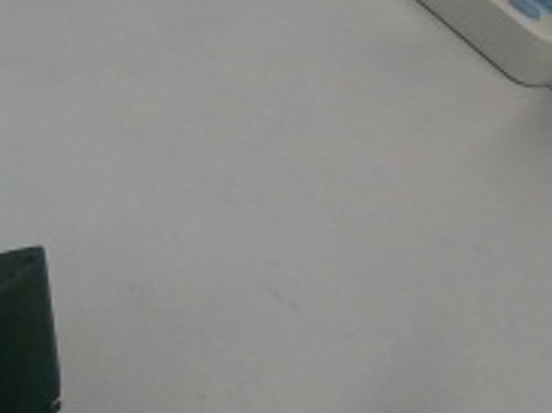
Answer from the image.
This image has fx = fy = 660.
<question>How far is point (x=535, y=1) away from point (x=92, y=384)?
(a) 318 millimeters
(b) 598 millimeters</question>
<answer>(a) 318 millimeters</answer>
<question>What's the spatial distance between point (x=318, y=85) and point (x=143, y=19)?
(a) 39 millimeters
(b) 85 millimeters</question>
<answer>(b) 85 millimeters</answer>
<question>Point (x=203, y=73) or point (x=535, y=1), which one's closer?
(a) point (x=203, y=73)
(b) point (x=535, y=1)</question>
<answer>(a) point (x=203, y=73)</answer>
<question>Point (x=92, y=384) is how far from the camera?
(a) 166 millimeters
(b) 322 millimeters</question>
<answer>(a) 166 millimeters</answer>
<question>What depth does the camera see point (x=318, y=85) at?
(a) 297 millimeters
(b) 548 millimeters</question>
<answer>(a) 297 millimeters</answer>
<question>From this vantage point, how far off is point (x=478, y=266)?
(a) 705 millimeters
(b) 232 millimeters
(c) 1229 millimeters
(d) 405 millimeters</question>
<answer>(b) 232 millimeters</answer>
